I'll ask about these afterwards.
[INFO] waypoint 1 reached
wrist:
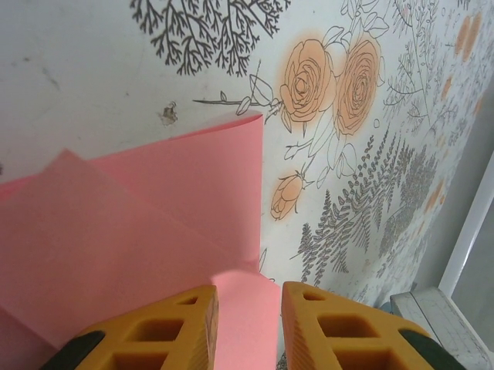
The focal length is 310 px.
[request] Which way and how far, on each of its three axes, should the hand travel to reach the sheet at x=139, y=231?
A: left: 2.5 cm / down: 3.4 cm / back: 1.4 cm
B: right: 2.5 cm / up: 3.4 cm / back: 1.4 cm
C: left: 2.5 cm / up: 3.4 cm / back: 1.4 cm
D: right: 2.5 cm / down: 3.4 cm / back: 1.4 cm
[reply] C
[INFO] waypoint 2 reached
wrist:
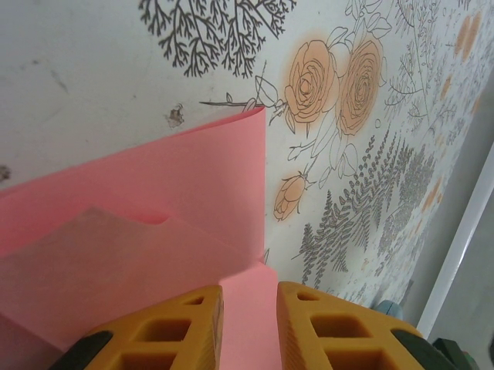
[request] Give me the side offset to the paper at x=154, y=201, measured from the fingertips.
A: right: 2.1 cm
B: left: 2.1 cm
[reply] B
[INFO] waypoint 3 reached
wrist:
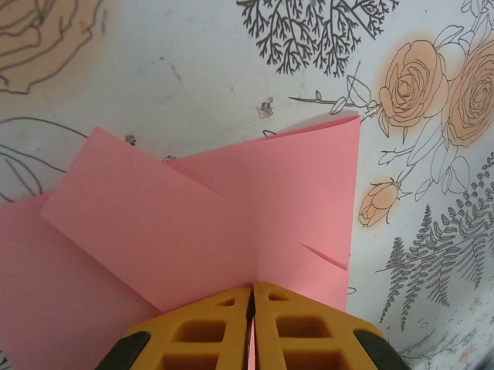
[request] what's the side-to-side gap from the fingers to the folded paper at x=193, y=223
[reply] left: 1.4 cm
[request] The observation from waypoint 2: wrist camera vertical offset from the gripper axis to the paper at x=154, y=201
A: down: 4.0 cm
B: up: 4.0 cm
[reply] B
